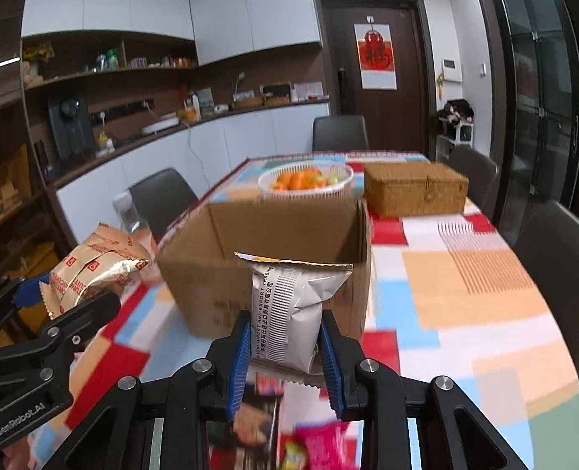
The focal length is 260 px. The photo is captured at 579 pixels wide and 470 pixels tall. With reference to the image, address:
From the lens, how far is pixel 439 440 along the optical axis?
4.0 centimetres

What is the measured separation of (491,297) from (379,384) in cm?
39.9

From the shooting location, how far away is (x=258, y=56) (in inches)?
73.52

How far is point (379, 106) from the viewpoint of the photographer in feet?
6.891

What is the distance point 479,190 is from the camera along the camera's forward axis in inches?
24.25

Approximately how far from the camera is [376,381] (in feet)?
0.207

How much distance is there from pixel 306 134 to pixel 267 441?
6.615 ft

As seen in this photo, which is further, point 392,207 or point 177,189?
point 177,189

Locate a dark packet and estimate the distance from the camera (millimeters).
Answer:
(248,448), 180 millimeters

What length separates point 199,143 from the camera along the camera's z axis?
1.655 m

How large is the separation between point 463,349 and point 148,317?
49.5cm

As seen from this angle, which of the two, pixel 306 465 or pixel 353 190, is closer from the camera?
pixel 306 465

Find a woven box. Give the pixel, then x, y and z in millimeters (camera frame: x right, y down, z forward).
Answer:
(414, 187), at (283, -110, 526)

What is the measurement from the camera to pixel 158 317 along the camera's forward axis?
384mm

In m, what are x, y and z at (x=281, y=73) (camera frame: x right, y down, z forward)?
(-0.062, -1.419, 1.930)

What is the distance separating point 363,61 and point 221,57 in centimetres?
126.0

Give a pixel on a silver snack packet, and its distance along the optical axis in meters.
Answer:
(294, 316), 0.093 meters

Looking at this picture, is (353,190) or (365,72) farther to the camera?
(365,72)

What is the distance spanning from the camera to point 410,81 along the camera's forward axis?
6.212ft

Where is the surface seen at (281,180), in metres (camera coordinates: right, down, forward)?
(-0.023, -0.161, 0.738)
